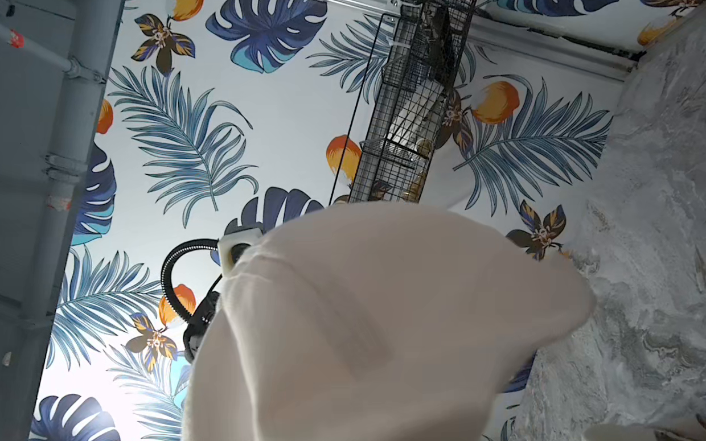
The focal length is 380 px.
Question: Would pixel column 693, row 46 be farther from the viewpoint than pixel column 210, row 267? True or false?
Answer: False

Question: Give me the range from the camera to pixel column 123, row 297. Report lengths in cm.
Answer: 81.2 centimetres

Question: Give me the difference in range between pixel column 590, row 34 and pixel column 653, row 116, the first being farther. Report lengths in cm.
Answer: 10.5 centimetres

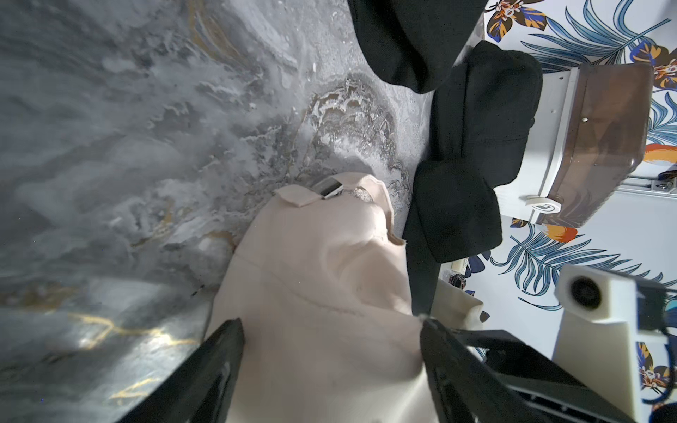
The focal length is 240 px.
Question: Would pixel column 472, row 155 be farther from the viewpoint than pixel column 98, row 137? True or false?
Answer: True

Question: Give me the range from the camera to pixel column 169, row 37. Report lengths in cm.
Answer: 7.9 centimetres

Question: Give me the difference in range between pixel column 577, row 64 and pixel column 478, row 122, the first being farther. Report lengths in cm.
Answer: 14.0 centimetres

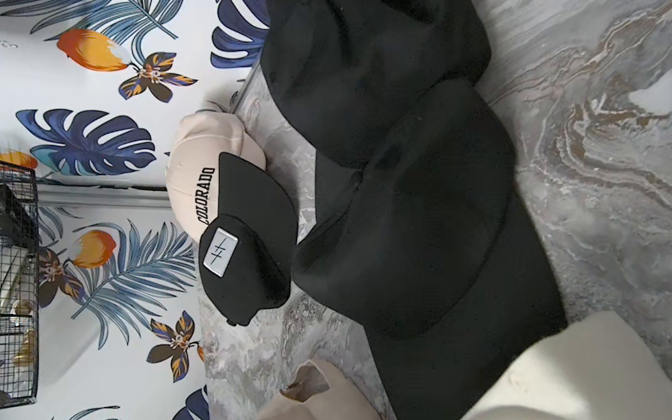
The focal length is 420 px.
Question: Would pixel column 278, row 98 be farther from the viewpoint than pixel column 190, row 105? True or false?
Answer: False

Question: Give me the range from the camera to pixel column 180, row 47. Report lengths in cm.
Answer: 61.7 centimetres

Question: Give me the difference in range between pixel column 149, row 363 and pixel column 245, row 149, the first being farther. Report lengths in cm.
Answer: 18.7 centimetres

